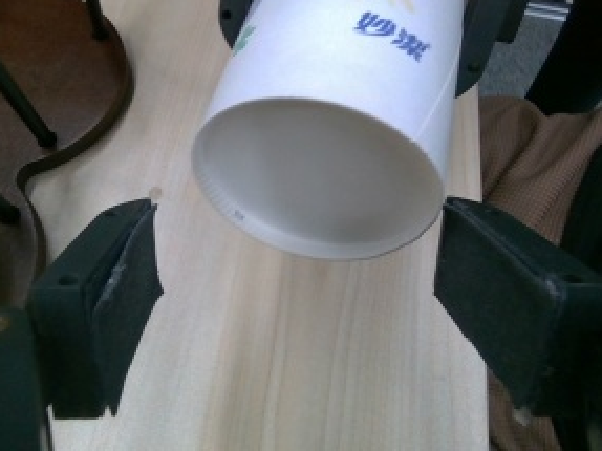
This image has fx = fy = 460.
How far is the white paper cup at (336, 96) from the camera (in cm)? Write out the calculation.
Actual size ≈ 4.7 cm
Edge pixels: (219, 84), (452, 109)
Size in the image = √((452 - 219)² + (109 - 84)²) = 234 px
Distance from the camera = focal length × actual size / size in the image = 460 × 4.7 / 234 = 9.2 cm
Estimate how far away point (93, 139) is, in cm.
21.1
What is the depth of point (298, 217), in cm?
11.2
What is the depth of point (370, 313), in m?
0.189
